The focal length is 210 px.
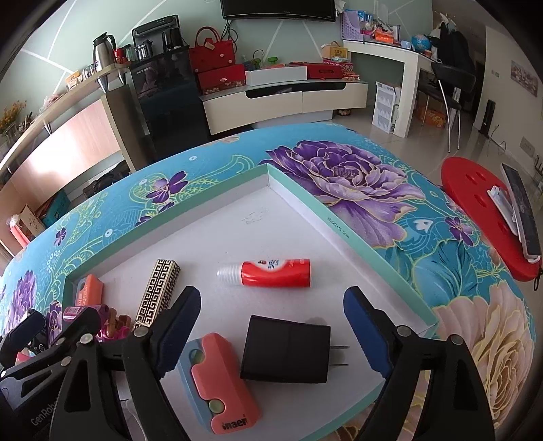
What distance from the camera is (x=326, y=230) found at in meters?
0.186

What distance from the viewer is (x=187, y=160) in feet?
0.999

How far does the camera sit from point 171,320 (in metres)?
0.076

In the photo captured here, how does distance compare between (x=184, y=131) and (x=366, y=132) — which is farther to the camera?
(x=366, y=132)

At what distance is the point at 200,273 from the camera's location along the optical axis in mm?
178

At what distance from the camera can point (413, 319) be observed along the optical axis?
12.1 cm

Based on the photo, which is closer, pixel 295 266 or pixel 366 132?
pixel 295 266

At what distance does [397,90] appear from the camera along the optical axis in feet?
3.345

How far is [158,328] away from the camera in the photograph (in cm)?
6.9

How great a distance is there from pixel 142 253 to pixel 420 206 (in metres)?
0.327

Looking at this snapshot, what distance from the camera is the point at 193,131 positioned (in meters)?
1.043

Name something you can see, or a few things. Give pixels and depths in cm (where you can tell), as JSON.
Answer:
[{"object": "black plug", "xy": [287, 349], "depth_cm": 10.8}, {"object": "red glue bottle", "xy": [272, 273], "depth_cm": 15.0}, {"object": "red stool", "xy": [485, 217]}]

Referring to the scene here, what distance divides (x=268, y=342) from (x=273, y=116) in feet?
4.489

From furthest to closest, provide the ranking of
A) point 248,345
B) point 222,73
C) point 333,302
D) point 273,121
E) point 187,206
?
point 273,121 → point 222,73 → point 187,206 → point 333,302 → point 248,345

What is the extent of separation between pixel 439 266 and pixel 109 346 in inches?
9.72

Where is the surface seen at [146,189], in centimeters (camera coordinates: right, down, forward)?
(-18.8, -6.6, 27.2)

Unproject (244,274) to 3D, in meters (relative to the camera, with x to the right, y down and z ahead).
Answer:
(-0.019, 0.031, 0.153)

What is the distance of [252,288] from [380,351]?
0.117m
